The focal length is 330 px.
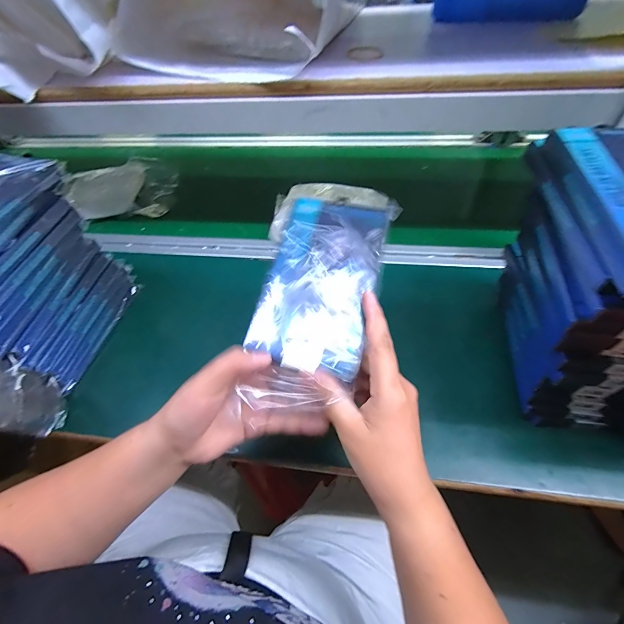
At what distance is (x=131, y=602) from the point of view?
0.664ft

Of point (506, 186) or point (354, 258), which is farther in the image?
point (506, 186)

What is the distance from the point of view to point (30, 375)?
14.35 inches

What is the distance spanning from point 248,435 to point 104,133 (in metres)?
0.447

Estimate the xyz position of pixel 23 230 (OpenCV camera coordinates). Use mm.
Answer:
(-292, -82, 338)

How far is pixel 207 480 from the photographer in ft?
1.721

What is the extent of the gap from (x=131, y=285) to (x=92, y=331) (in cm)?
8.9

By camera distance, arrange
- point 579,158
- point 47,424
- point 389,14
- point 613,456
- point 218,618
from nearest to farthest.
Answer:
point 218,618
point 579,158
point 613,456
point 47,424
point 389,14

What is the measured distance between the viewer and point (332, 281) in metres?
0.293

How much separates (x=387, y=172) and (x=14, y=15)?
619 mm

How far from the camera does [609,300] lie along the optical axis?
218 millimetres

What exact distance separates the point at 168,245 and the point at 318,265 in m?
0.383

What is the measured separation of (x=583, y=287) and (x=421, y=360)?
0.198 meters

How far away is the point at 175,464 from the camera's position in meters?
0.264

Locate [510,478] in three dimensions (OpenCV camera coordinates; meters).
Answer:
(0.196, 0.164, 0.330)

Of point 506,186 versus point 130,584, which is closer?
point 130,584

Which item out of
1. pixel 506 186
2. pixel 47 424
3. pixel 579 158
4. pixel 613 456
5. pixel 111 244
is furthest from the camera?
pixel 506 186

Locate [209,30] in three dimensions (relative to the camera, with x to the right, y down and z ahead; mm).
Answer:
(-133, -367, 436)

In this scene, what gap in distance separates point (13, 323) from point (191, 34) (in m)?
0.414

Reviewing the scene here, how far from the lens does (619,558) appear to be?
33.96 inches

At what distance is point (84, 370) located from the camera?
16.88 inches

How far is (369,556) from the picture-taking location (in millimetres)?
427
